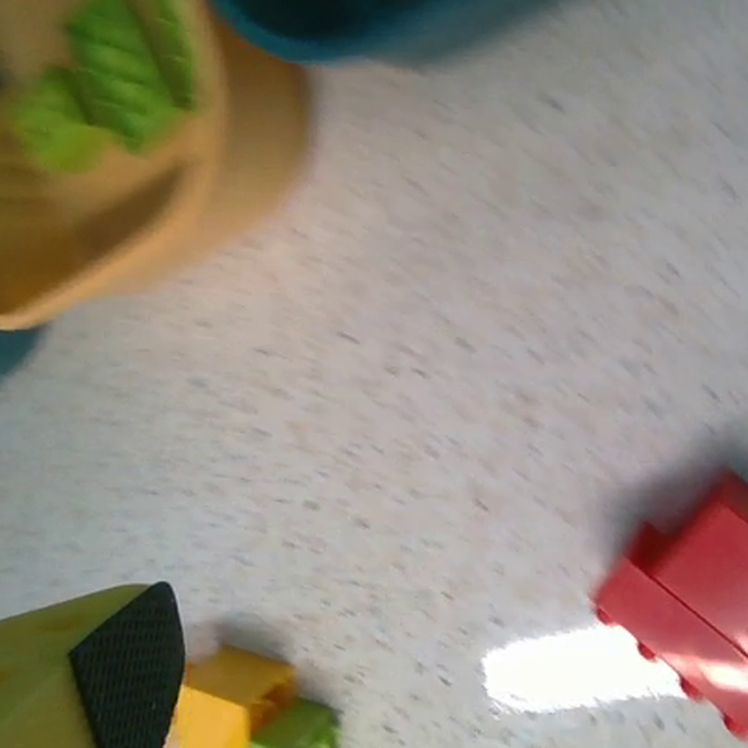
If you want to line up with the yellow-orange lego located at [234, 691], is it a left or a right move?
left
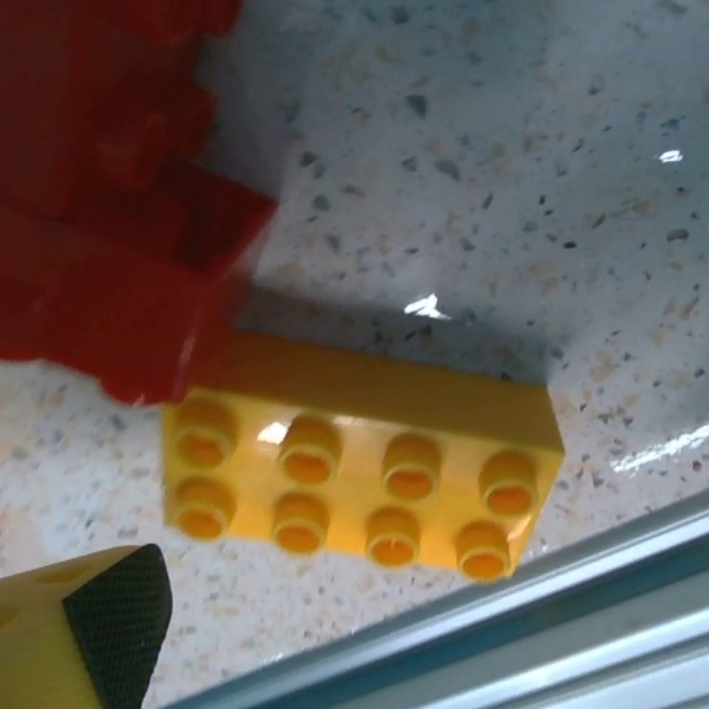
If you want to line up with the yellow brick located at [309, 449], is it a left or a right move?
left
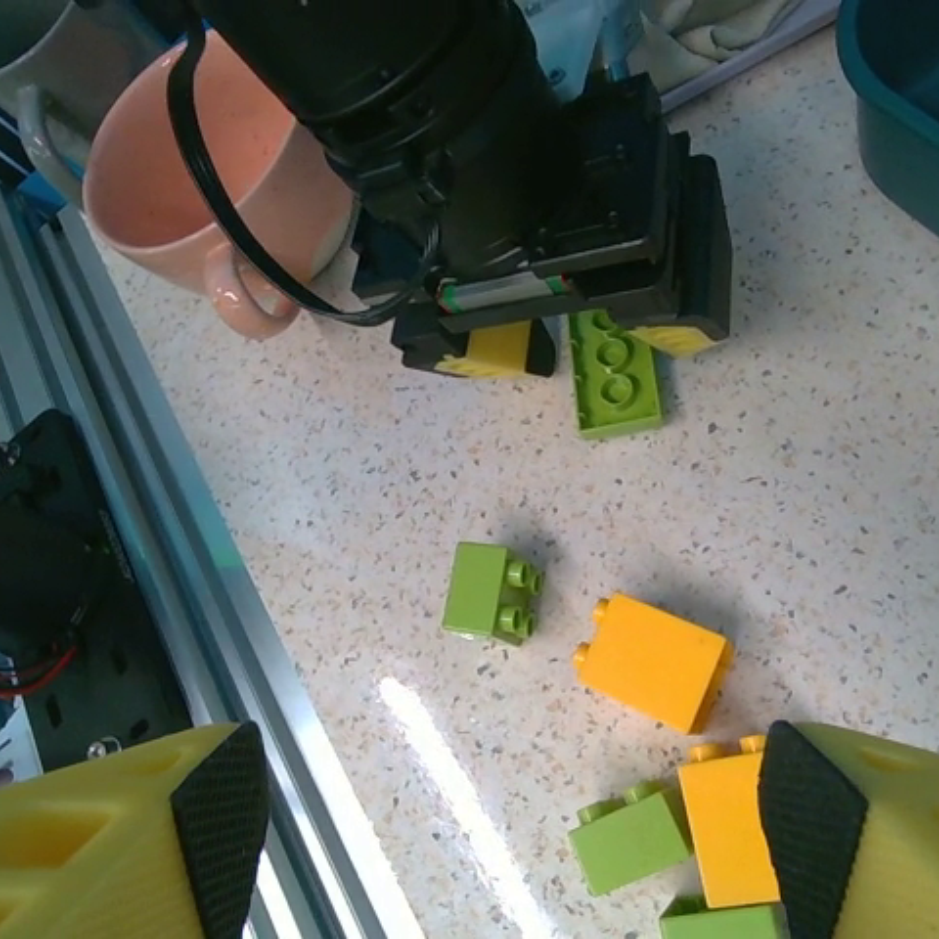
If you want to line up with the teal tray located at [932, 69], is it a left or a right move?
right
